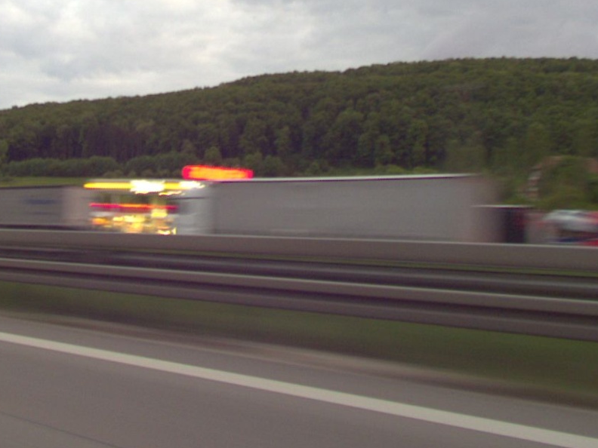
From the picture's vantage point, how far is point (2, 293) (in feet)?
36.0

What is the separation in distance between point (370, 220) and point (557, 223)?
86.4 feet

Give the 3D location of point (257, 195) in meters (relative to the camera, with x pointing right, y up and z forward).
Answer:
(-2.12, 1.41, 38.44)

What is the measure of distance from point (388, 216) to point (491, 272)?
25.0m

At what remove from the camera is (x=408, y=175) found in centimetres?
3435

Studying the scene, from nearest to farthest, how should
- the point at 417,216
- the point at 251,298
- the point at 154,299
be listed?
the point at 251,298 → the point at 154,299 → the point at 417,216

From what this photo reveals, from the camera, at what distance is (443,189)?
3349cm

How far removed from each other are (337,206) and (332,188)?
3.00 feet

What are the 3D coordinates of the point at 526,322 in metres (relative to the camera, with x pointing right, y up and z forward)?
(1.81, -0.77, 6.67)

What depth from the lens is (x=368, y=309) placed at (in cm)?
728

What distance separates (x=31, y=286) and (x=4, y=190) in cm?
4150

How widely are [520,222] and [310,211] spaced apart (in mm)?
15640

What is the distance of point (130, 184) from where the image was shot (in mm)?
64510

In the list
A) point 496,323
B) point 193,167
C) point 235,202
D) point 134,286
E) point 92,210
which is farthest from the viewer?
point 193,167

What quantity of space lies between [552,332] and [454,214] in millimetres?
26919

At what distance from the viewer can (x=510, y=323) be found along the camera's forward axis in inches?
266

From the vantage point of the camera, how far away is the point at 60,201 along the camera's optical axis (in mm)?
46408

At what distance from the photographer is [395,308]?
23.7 ft

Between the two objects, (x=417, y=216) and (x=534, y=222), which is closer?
(x=417, y=216)

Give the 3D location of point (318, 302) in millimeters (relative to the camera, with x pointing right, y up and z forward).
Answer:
(167, -743, 7597)

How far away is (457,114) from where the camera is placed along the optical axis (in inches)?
1202

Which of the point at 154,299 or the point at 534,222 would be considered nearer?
the point at 154,299

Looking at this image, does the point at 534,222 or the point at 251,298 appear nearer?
the point at 251,298
